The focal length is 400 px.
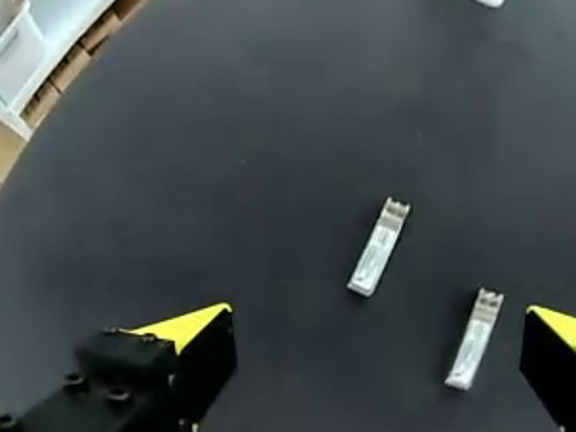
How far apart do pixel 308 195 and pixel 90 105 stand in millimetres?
205

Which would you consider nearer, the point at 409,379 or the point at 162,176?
the point at 409,379

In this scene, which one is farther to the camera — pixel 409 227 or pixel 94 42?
pixel 94 42

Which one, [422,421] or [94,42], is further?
[94,42]

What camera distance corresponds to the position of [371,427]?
0.191 metres

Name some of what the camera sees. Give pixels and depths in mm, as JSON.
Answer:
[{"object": "modules", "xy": [377, 246], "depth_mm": 220}]

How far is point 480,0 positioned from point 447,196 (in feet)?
0.594

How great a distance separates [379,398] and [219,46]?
0.879 ft

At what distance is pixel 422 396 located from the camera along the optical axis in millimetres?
191

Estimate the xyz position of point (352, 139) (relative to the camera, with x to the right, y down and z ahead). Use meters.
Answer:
(0.040, -0.048, 0.246)

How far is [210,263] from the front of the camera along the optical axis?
23.7 cm

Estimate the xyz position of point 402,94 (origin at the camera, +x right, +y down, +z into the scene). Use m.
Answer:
(0.075, -0.081, 0.250)

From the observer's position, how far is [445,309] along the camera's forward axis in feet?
0.669

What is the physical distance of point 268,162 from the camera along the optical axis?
0.825ft

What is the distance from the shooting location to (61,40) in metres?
1.207

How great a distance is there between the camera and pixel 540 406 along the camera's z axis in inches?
6.85

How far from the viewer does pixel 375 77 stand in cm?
25.8

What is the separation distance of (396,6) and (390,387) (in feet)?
0.895
